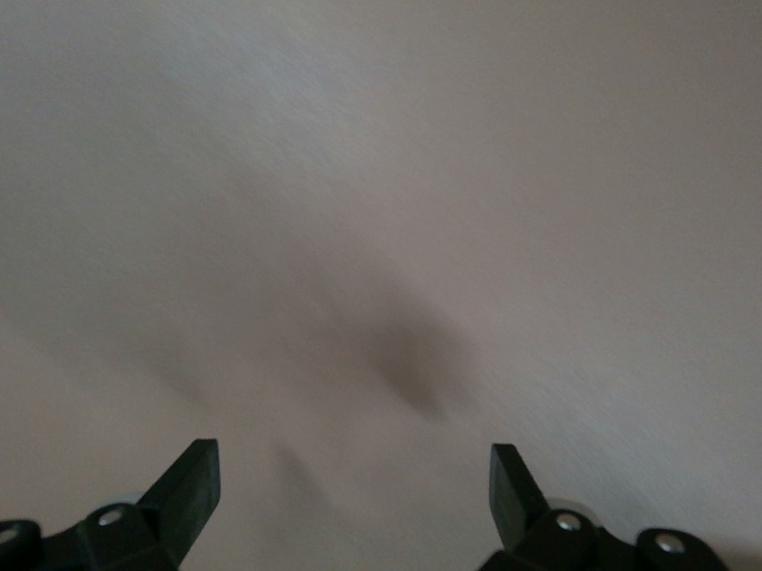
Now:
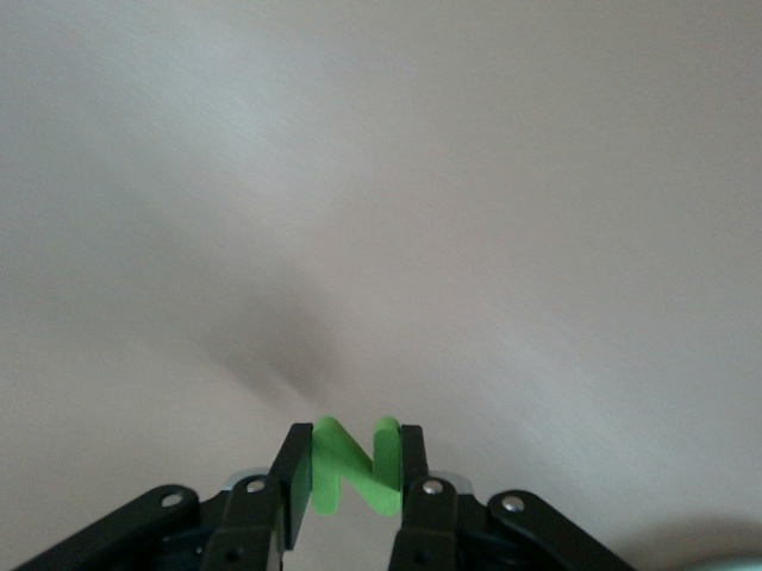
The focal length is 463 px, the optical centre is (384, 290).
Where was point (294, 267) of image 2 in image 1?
[182, 161]
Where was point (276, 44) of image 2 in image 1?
out of view
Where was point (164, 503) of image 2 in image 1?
on the gripper
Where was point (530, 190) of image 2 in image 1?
[455, 79]
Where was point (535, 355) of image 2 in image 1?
[457, 275]
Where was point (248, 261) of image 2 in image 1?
[132, 153]
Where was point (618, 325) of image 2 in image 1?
[563, 244]
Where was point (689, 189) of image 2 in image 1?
[658, 81]
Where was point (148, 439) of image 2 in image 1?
[21, 346]
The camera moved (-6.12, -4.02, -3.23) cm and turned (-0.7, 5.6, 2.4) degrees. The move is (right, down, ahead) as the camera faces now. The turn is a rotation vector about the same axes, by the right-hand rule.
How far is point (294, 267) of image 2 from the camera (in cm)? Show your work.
In image 1: (182, 161)
Lens distortion: small
With the camera's turn undone = (182, 161) rotated by (0.7, -5.6, -2.4) degrees = (119, 158)
Disparity in x = 119 - 294 = -175 px
Pixels from centre = 119 - 384 = -265 px
Depth = (focal length * move right - pixels from centre * move ahead) / disparity = (463 * (-6.12) - (-265) * (-3.23)) / (-175) = (-2833.56 - 855.95) / (-175) = -3689.51 / (-175) = 21.1 cm
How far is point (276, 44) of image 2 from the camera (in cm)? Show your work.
In image 1: out of view, so can't triangulate
Depth by eye ≈ 20.0 cm
